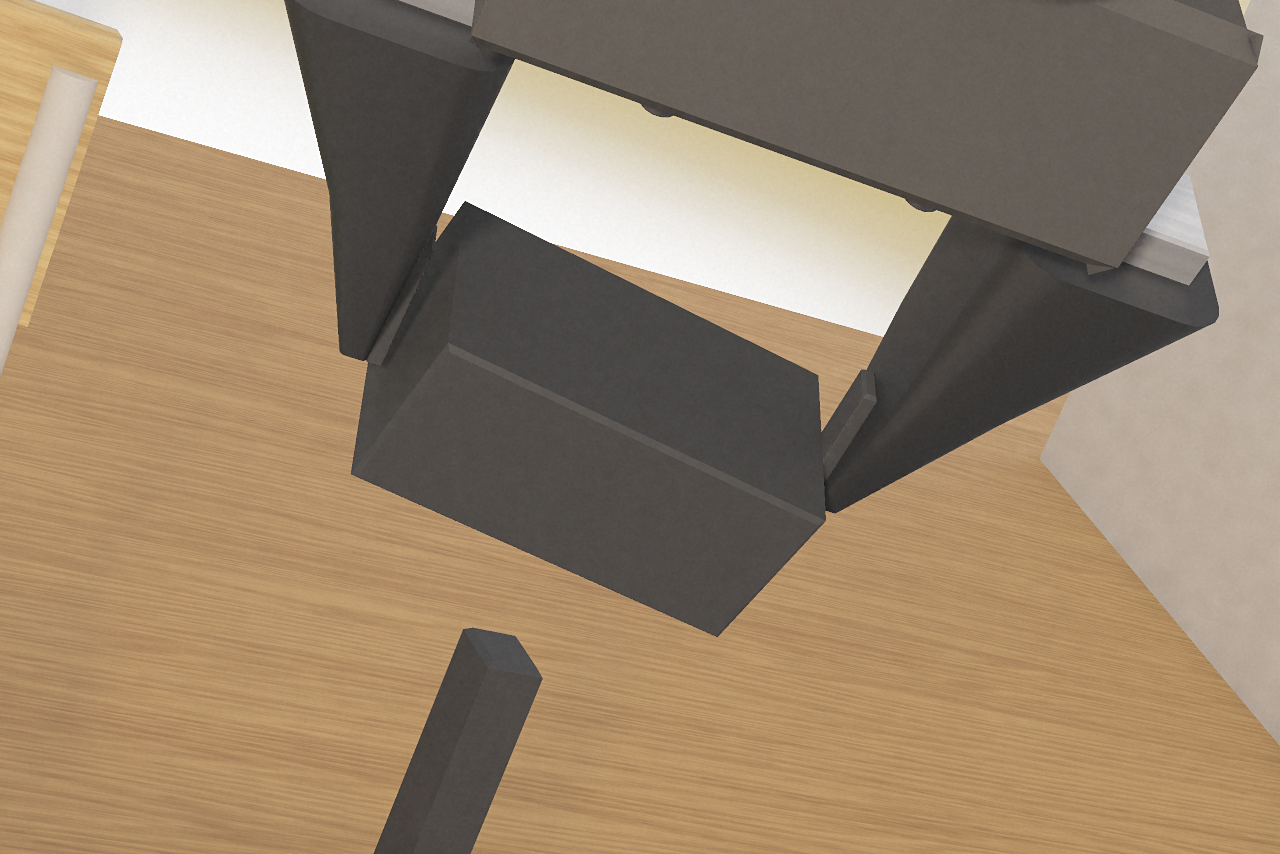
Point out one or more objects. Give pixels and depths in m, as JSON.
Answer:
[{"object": "block", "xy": [594, 425], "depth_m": 0.326}]

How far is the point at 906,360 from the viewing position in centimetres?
33.4

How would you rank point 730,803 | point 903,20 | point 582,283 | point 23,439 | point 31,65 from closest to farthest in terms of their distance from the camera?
point 903,20, point 582,283, point 31,65, point 730,803, point 23,439

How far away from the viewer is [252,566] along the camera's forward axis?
3.088m

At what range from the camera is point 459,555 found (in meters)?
3.398

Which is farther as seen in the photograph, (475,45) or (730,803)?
(730,803)

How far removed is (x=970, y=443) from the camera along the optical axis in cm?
511.9

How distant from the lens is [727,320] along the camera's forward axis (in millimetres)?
5312

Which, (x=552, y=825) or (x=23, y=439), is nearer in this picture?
(x=552, y=825)

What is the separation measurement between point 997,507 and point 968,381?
4450 millimetres

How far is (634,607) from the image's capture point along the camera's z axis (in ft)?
11.385

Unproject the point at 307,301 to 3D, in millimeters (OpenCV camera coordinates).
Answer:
(-563, -212, 4247)

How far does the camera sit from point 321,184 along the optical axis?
505.7 centimetres

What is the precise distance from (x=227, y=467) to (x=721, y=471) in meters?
3.093

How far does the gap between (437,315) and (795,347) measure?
500.7cm

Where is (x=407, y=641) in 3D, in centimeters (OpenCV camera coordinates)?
(-28.3, 26.1, 305.6)

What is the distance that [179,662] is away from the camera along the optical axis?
275.9cm

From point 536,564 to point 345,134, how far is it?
125.65 inches
